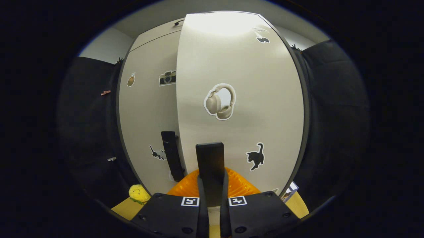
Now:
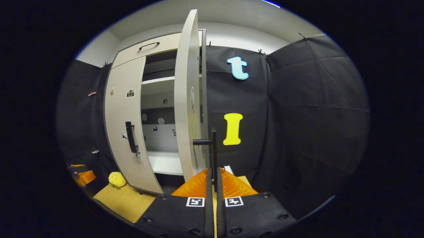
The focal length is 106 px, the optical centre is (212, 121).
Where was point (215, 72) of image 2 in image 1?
hidden
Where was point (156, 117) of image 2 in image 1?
hidden
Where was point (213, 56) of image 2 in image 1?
hidden
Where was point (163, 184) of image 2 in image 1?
hidden
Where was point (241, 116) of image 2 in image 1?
hidden
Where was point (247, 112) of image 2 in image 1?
hidden
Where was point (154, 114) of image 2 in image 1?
hidden
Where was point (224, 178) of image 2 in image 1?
on the gripper
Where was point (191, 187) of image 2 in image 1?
on the gripper
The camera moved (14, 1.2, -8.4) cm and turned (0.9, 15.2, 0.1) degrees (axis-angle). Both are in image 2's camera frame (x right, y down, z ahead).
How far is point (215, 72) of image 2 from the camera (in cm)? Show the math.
Same point in image 1: hidden, so can't triangulate
Depth ≈ 77.4 cm
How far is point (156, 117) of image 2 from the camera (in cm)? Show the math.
Same point in image 1: hidden, so can't triangulate
Depth ≈ 60.8 cm
